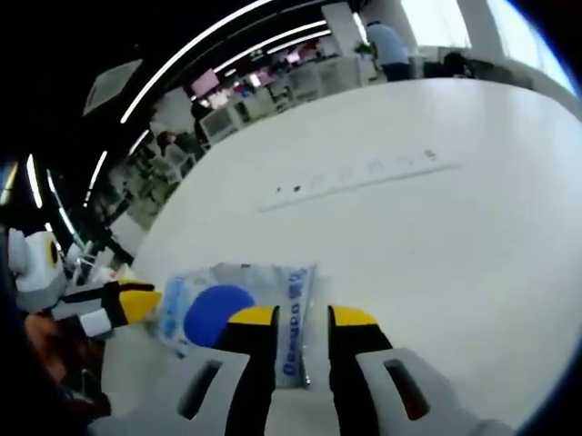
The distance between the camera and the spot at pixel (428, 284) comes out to 12.2 centimeters.
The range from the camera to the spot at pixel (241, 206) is 30.8 centimeters.
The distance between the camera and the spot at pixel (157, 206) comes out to 313.8 centimeters.
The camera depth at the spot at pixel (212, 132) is 210.9 centimeters.
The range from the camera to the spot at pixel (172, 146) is 205.5 centimeters.
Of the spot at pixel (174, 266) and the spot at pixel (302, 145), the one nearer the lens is the spot at pixel (174, 266).
